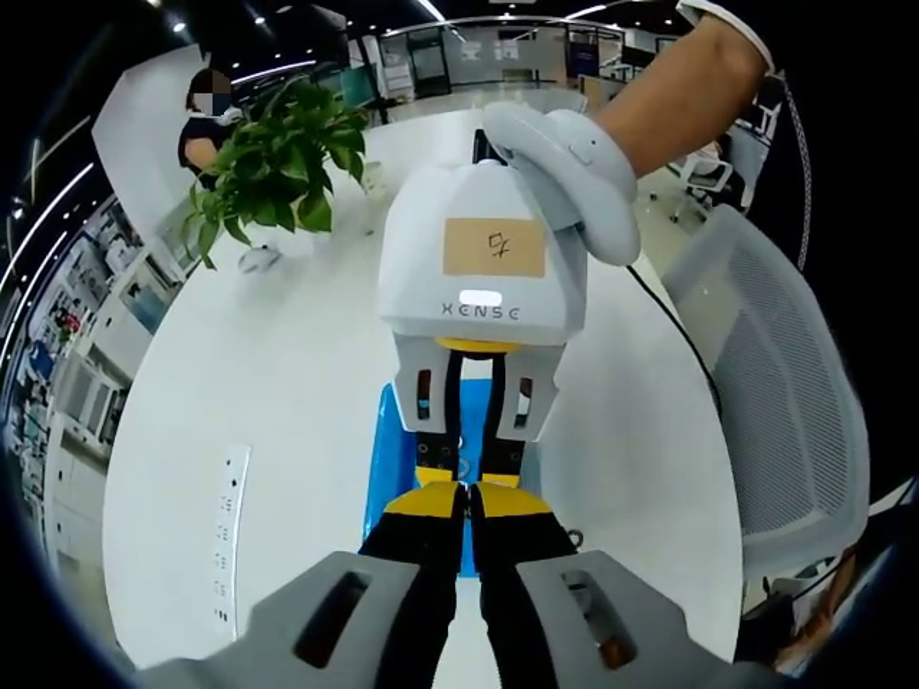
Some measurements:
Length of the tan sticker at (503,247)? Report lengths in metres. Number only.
0.026
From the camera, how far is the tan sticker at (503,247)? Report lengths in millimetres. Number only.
74
